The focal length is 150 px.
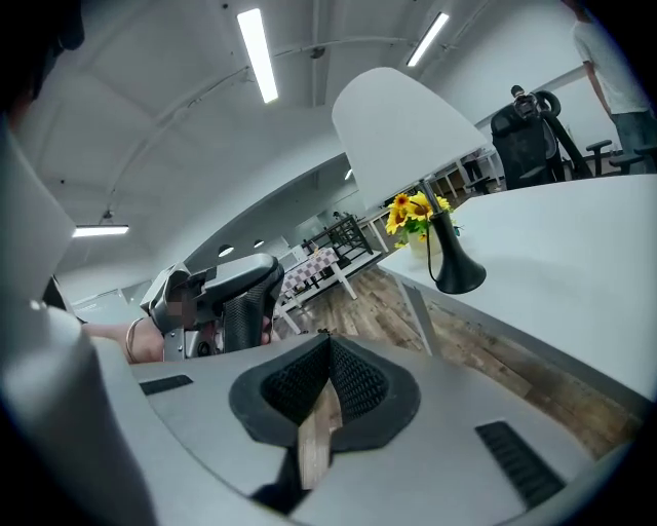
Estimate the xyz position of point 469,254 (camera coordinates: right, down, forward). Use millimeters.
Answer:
(321, -12, 289)

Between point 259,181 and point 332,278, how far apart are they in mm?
2385

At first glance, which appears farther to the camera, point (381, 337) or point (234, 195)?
point (234, 195)

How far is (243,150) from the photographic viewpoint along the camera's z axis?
92.13 inches

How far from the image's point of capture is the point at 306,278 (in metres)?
1.90

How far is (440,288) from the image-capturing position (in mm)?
259

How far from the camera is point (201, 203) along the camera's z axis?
245.1 centimetres

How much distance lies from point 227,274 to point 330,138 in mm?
3599

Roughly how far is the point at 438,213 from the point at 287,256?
215.0 cm

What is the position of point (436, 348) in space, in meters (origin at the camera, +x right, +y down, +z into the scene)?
(0.471, 0.396, 0.555)

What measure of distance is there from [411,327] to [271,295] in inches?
48.67

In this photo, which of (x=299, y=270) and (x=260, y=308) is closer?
(x=260, y=308)

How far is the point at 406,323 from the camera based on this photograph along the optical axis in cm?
114.3

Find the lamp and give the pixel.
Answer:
[404,128]

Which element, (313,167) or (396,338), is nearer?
(396,338)

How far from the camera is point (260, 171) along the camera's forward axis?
2591mm

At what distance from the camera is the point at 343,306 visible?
201.2 cm

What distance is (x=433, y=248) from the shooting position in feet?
1.23
